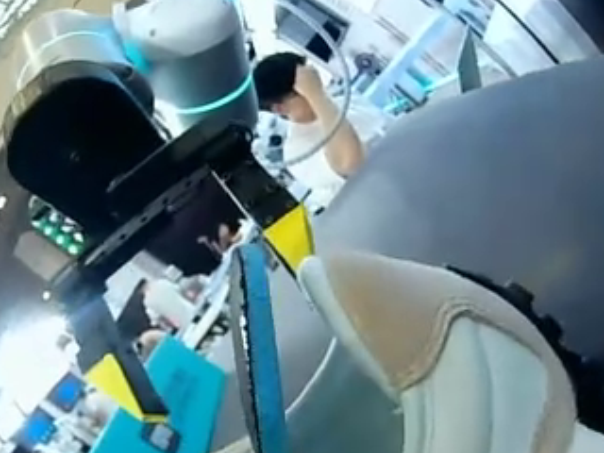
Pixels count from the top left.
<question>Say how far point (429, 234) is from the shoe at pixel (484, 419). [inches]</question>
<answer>~11.8 inches</answer>
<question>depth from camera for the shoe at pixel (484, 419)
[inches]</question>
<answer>It's 3.0 inches away.</answer>
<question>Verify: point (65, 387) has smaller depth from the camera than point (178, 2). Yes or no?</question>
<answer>no</answer>
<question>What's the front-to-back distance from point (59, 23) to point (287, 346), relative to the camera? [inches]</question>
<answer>Close to 9.4 inches.</answer>
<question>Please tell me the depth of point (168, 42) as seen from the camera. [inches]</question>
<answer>Roughly 11.6 inches.</answer>
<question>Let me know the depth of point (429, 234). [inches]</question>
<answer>Maybe 14.4 inches.</answer>
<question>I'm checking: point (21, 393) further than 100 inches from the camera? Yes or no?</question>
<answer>yes</answer>
